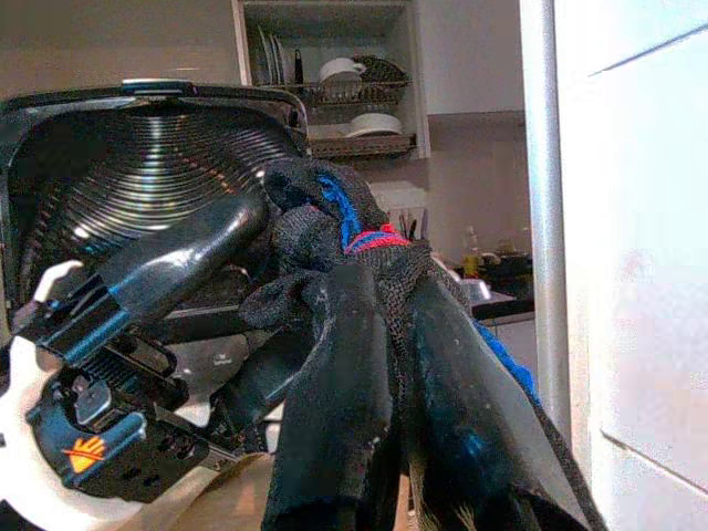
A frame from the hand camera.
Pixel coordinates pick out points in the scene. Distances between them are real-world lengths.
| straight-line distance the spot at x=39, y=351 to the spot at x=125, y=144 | 59.3 centimeters. |
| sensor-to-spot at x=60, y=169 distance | 60.2 centimeters. |
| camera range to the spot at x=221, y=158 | 66.8 centimeters. |
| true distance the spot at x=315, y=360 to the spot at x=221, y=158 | 65.3 centimeters. |
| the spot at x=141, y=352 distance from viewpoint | 14.3 centimeters. |
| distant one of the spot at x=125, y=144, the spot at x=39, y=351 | The spot at x=125, y=144. |
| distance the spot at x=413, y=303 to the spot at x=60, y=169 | 67.6 centimeters. |
